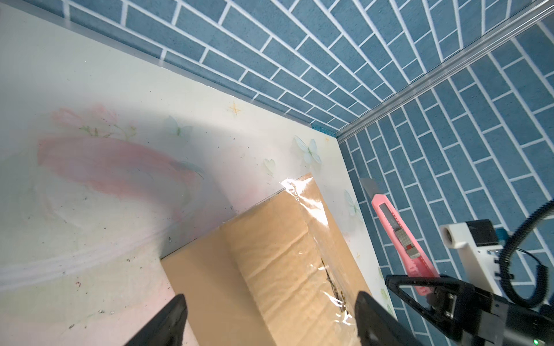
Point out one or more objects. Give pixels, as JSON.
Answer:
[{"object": "pink knife", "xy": [398, 233]}]

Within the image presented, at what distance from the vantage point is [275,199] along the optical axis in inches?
6.04

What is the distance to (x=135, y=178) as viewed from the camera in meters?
0.260

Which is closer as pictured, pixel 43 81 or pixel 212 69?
pixel 43 81

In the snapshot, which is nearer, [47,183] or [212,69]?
[47,183]

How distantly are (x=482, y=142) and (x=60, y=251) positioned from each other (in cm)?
85.0

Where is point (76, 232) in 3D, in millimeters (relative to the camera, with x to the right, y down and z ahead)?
(-205, 43, 207)

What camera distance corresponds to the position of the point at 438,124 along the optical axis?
1.898 ft

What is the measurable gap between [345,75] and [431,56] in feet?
0.795

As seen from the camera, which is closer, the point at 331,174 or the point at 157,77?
the point at 157,77

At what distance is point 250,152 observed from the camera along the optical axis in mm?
417

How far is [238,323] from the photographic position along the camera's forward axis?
0.489ft

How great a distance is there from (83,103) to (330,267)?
1.141 feet

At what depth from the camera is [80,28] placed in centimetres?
29.3

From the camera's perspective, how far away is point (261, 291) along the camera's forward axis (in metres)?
0.130

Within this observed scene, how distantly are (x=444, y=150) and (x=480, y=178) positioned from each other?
107mm

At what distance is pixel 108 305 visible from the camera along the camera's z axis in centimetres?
20.3

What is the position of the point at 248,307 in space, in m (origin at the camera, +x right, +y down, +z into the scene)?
(-0.014, 0.075, 0.132)
